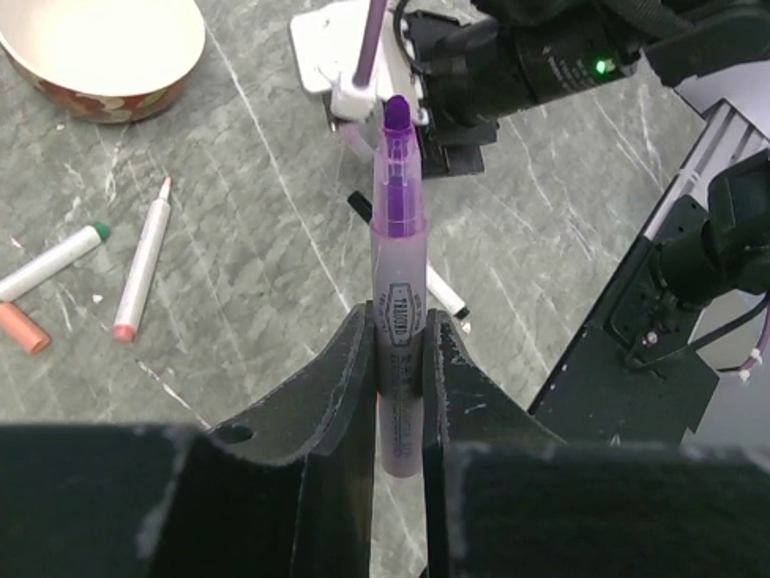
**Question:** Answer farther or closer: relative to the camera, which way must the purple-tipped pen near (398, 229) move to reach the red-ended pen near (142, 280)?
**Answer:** Farther

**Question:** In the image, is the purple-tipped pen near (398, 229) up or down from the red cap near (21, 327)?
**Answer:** Up

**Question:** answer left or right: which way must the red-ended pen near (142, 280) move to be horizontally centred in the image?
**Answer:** Right

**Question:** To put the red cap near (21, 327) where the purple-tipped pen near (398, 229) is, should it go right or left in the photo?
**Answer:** Right

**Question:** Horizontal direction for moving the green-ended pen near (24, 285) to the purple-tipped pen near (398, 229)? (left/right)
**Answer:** Right

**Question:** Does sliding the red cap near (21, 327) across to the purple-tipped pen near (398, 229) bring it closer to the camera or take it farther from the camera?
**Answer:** Closer

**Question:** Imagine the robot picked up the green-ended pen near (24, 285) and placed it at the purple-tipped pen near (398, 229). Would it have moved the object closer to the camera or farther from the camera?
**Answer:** Closer

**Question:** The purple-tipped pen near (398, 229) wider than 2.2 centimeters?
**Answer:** Nope

